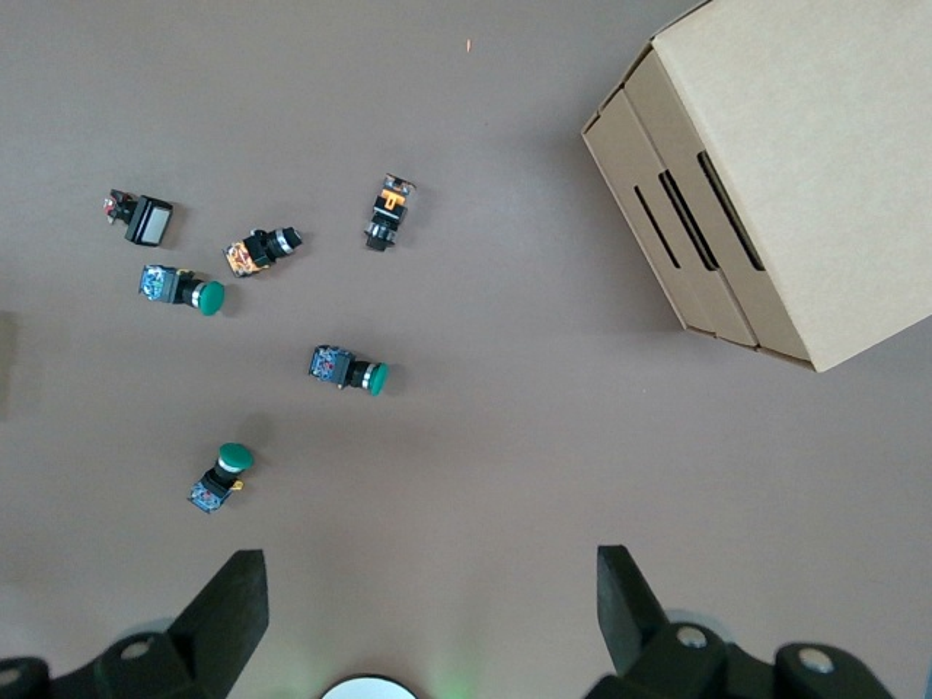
Query: How much space is there between your fingertips and the cardboard box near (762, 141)?
A: 7.4 in B: 40.2 in C: 22.8 in D: 13.0 in
Result: D
